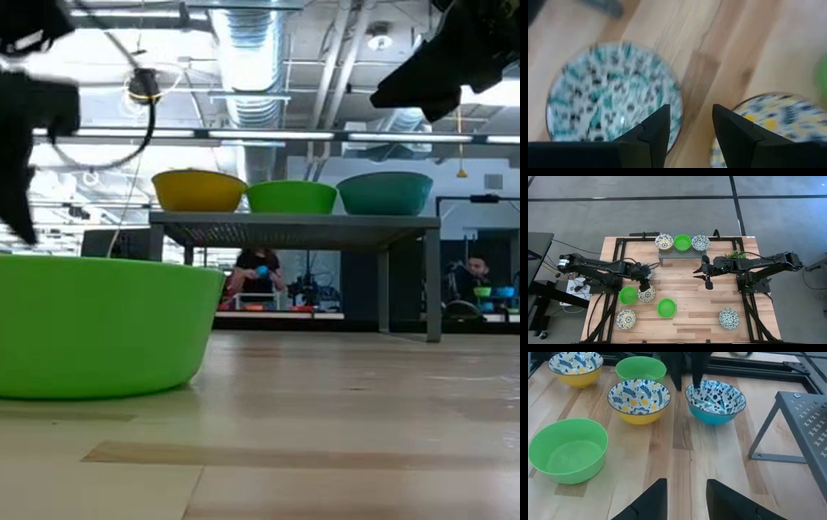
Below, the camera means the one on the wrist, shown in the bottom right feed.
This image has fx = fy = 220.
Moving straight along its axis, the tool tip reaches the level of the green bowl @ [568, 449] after 26.0 cm.
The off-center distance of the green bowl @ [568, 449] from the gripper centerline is 18.6 cm left.
